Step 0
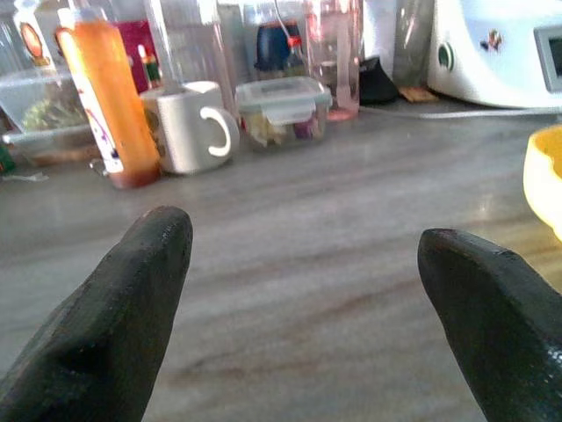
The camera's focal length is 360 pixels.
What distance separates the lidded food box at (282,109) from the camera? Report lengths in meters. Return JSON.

{"value_m": 0.389}

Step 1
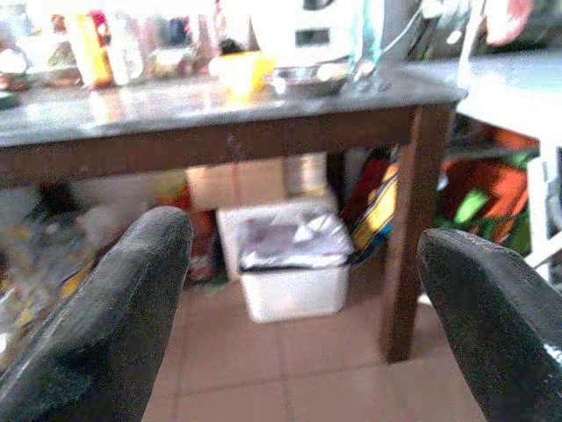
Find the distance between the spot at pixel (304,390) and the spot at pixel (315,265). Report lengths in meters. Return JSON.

{"value_m": 0.318}

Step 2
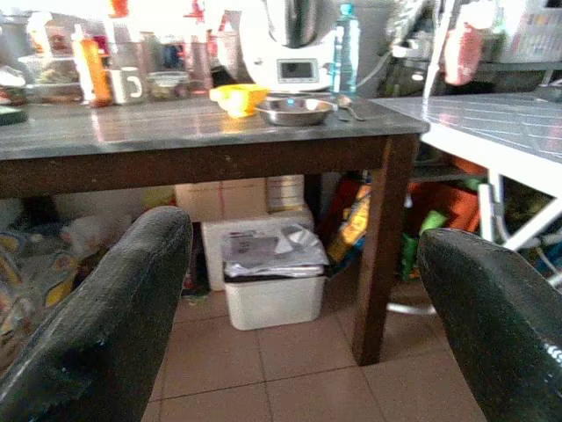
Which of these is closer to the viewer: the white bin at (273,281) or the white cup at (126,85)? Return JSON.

{"value": "white cup"}

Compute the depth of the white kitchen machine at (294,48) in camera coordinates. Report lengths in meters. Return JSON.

{"value_m": 1.023}

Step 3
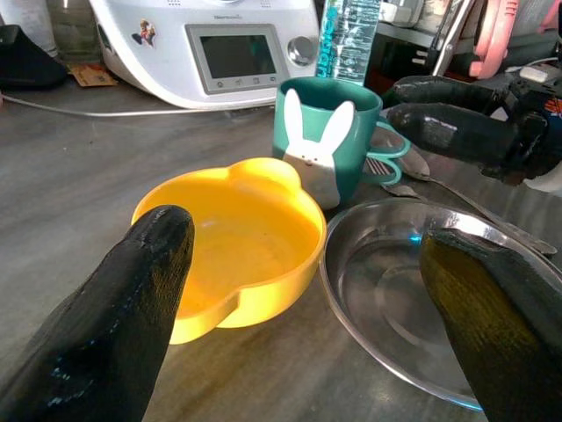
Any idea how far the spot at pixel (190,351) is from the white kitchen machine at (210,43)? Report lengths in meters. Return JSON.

{"value_m": 0.354}

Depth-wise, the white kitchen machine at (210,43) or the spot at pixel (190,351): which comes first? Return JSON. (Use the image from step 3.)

{"value": "spot at pixel (190,351)"}

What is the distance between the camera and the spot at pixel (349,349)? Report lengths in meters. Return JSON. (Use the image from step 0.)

{"value_m": 0.164}

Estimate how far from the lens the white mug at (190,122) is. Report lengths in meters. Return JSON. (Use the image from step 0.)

{"value_m": 0.356}

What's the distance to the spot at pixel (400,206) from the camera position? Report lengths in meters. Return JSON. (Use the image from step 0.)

{"value_m": 0.277}

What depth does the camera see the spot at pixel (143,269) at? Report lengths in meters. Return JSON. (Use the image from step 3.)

{"value_m": 0.069}

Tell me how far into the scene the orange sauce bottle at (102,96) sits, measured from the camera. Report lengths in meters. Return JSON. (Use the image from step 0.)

{"value_m": 0.325}

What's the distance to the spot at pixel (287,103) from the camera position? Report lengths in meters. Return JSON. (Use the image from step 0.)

{"value_m": 0.391}

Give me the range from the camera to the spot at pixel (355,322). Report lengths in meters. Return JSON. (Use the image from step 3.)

{"value_m": 0.205}

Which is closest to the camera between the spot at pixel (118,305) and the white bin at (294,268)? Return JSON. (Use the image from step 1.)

{"value": "spot at pixel (118,305)"}

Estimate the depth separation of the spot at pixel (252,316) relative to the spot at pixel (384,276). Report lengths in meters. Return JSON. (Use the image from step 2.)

{"value_m": 0.242}

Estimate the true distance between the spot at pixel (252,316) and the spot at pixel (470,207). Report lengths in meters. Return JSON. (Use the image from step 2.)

{"value_m": 0.794}

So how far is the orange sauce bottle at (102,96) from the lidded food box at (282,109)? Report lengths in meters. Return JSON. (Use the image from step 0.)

{"value_m": 0.177}

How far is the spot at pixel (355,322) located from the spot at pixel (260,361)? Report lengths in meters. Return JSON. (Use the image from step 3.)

{"value_m": 0.058}

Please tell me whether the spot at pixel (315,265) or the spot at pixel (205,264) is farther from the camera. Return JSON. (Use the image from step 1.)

{"value": "spot at pixel (205,264)"}

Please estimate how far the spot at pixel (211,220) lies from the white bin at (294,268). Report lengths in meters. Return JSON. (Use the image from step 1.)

{"value_m": 0.372}

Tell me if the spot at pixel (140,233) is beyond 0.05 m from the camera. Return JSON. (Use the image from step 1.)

{"value": true}

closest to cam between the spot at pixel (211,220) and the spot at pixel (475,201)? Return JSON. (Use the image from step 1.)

{"value": "spot at pixel (475,201)"}

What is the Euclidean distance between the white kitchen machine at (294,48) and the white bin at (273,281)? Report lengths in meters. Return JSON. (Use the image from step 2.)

{"value_m": 0.680}

